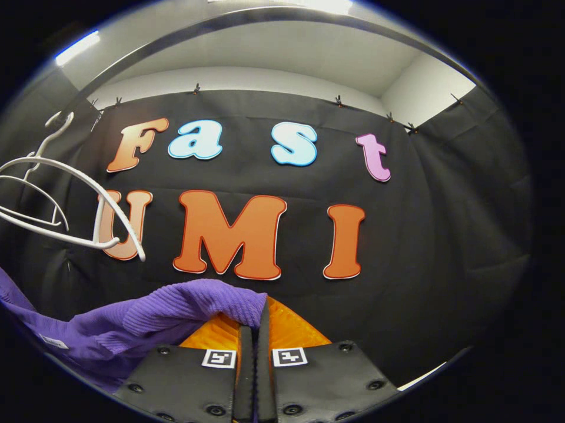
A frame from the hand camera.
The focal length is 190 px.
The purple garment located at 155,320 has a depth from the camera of 83 millimeters.
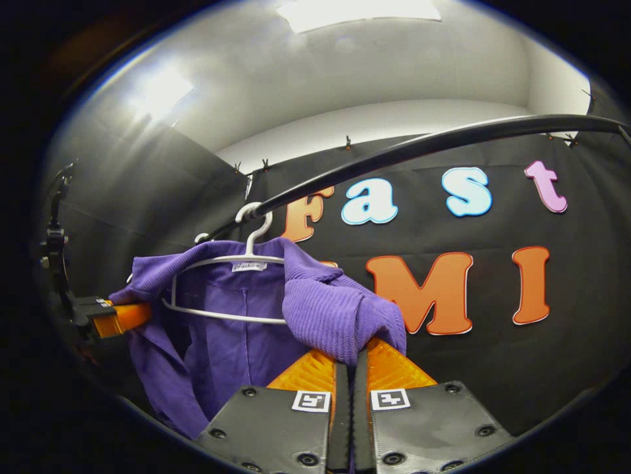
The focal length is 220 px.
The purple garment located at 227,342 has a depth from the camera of 239 millimeters.
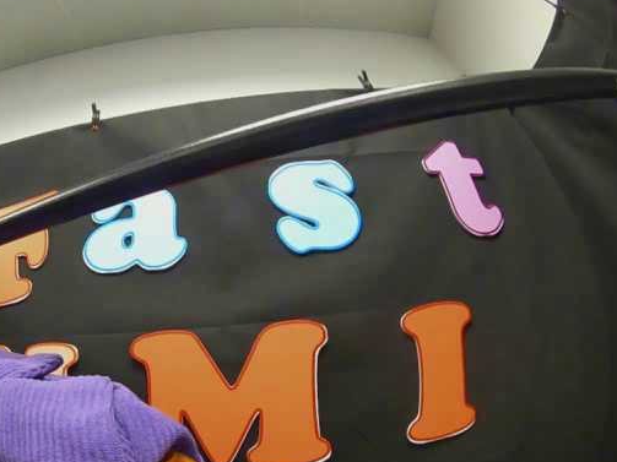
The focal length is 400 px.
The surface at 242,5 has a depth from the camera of 1719 millimeters.
